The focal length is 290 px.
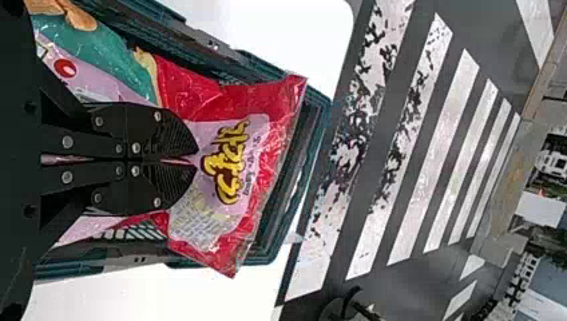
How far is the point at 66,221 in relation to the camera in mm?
145

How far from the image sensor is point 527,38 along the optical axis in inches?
150.69

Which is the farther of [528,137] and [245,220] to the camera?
[528,137]

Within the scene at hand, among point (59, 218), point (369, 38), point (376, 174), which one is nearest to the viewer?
point (59, 218)

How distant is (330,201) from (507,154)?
16.174 ft

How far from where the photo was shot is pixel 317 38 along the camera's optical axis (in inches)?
19.74

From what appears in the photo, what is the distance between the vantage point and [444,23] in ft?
7.462

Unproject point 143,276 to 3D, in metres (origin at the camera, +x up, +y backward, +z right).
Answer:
(-0.171, -0.419, -0.204)

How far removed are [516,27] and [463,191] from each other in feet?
6.995

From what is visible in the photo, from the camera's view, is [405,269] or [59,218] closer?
[59,218]

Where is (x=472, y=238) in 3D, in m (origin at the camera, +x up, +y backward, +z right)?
(-1.495, -5.389, 3.542)

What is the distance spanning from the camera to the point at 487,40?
2.961m

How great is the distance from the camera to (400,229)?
2.930 metres

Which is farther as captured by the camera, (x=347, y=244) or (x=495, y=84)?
(x=495, y=84)

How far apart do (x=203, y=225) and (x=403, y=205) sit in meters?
2.862

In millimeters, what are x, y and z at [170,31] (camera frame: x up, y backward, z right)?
(102, -230, -90)

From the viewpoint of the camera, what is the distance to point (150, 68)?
0.753 ft

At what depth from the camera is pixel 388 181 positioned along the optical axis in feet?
8.053

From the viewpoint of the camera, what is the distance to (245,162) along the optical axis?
0.763 feet

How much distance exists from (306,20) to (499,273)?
10742mm

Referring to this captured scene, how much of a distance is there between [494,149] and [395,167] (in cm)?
307.8

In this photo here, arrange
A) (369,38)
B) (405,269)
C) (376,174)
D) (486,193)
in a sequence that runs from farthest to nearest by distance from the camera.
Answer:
(486,193)
(405,269)
(376,174)
(369,38)

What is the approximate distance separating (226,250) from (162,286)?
0.918ft
